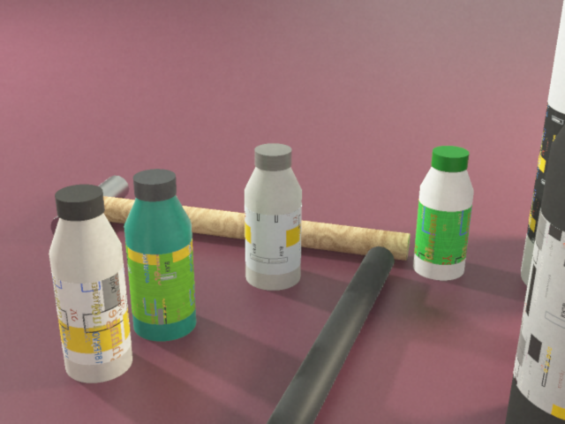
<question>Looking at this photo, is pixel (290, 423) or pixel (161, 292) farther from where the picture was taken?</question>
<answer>pixel (161, 292)</answer>
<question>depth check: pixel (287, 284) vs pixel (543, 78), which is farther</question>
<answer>pixel (543, 78)</answer>
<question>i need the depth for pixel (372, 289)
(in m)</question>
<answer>0.577</answer>
